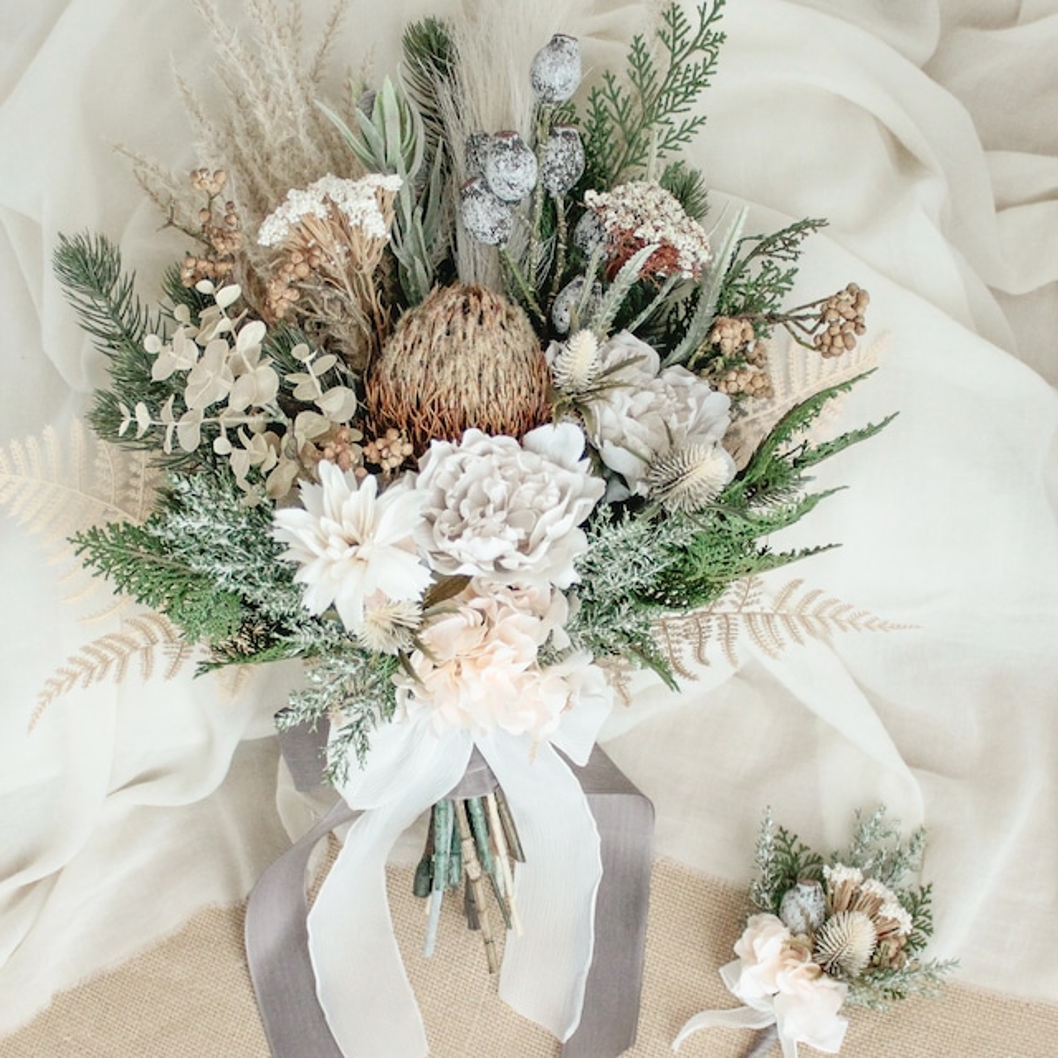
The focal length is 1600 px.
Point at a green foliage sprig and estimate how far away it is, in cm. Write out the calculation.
Location: (111, 329)
Endpoints: (85, 233), (142, 447)
Apparent span = sqrt((142 - 85)^2 + (447 - 233)^2) = 221 px
Actual span: about 9.5 cm
Depth = focal length * actual span / apparent span = 1600 * 9.5 / 221 = 68.8 cm
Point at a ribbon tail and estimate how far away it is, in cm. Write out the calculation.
Location: (548, 885)
Endpoints: (541, 746), (557, 1037)
Apparent span = sqrt((557 - 541)^2 + (1037 - 746)^2) = 291 px
Actual span: about 15.4 cm
Depth = focal length * actual span / apparent span = 1600 * 15.4 / 291 = 84.7 cm
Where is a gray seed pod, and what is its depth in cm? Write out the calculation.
Location: (509, 167)
Endpoints: (505, 133), (514, 200)
Apparent span = sqrt((514 - 505)^2 + (200 - 133)^2) = 68 px
Actual span: about 2.8 cm
Depth = focal length * actual span / apparent span = 1600 * 2.8 / 68 = 65.9 cm
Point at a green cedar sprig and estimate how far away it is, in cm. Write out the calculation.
Location: (161, 581)
Endpoints: (85, 531), (237, 630)
Apparent span = sqrt((237 - 85)^2 + (630 - 531)^2) = 181 px
Actual span: about 7.4 cm
Depth = focal length * actual span / apparent span = 1600 * 7.4 / 181 = 65.4 cm
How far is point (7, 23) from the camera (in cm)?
82.7
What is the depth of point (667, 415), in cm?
65.6
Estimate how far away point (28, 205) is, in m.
0.79
